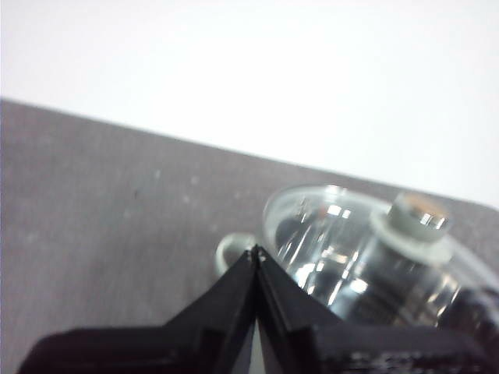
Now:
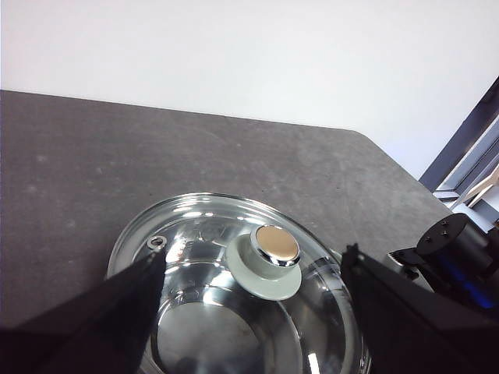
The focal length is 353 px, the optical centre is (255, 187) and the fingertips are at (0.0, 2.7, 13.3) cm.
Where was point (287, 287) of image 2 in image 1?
[437, 252]
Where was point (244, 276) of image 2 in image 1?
[393, 235]
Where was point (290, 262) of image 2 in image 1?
[440, 225]
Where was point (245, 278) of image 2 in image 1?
[394, 237]
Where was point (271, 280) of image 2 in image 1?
[421, 241]
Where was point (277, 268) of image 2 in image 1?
[428, 228]
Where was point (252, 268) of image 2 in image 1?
[401, 230]
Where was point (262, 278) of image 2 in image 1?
[411, 240]
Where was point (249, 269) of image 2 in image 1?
[398, 231]
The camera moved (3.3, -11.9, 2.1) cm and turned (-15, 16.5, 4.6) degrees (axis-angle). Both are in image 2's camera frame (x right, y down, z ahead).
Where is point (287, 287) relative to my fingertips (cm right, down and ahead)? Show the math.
In image 1: (437, 252)
Lens distortion: small
Without the rotation = (437, 252) rotated by (15, -16.5, -4.6) degrees = (321, 147)
Parallax in y = 147 - 287 = -140 px
Pixels from centre = 147 - 187 = -40 px
Depth = (focal length × move down - pixels from centre × move ahead) / parallax = (353 × (-11.9) - (-40) × 2.1) / (-140) = (-4200.7 - (-84)) / (-140) = -4116.7 / (-140) = 29.4 cm
Right of the camera = (x - centre x) × depth / focal length = (287 - 255) × 29.4 / 353 = 2.7 cm
Down from the camera = (y - centre y) × depth / focal length = (287 - 187) × 29.4 / 353 = 8.3 cm
From the fingertips = (right, down, depth) - fingertips = (2.7, 8.3, 29.4) - (0.0, 2.7, 13.3) = (2.7, 5.6, 16.1) cm
Between the fingers? no
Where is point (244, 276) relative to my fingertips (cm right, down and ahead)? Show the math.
In image 1: (393, 235)
Lens distortion: small
Without the rotation = (393, 235) rotated by (15, -16.5, -4.6) degrees = (284, 135)
Parallax in y = 135 - 276 = -141 px
Pixels from centre = 135 - 187 = -52 px
Depth = (focal length × move down - pixels from centre × move ahead) / parallax = (353 × (-11.9) - (-52) × 2.1) / (-141) = (-4200.7 - (-109.2)) / (-141) = -4091.5 / (-141) = 29.0 cm
Right of the camera = (x - centre x) × depth / focal length = (244 - 255) × 29.0 / 353 = -0.9 cm
Down from the camera = (y - centre y) × depth / focal length = (276 - 187) × 29.0 / 353 = 7.3 cm
From the fingertips = (right, down, depth) - fingertips = (-0.9, 7.3, 29.0) - (0.0, 2.7, 13.3) = (-0.9, 4.6, 15.7) cm
Between the fingers? no
